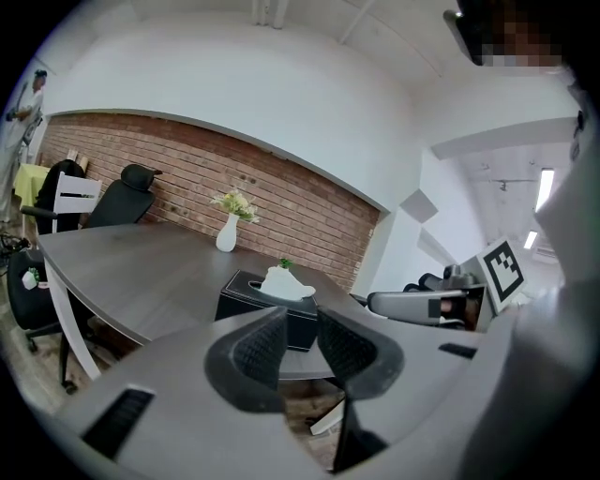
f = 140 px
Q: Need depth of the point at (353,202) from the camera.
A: 109.7 cm, roughly.
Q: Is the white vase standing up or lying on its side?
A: The white vase is standing upright on the table.
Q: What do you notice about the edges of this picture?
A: Dark, rounded corners with fisheye distortion.
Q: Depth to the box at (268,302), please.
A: Roughly 25.0 cm from the viewpoint.
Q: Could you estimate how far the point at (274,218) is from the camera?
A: I'd estimate 95.0 cm.
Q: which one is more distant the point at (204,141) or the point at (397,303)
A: It's the point at (204,141).
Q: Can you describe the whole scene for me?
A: This is a wide-angle view of an indoor room with a grey table holding a white vase of flowers and a black box with white tissue coming out of it. Behind the table are black office chairs and a brick wall with white above it. Dark gripper fingers reach in from the bottom, and a black-and-white square marker is visible on the right.
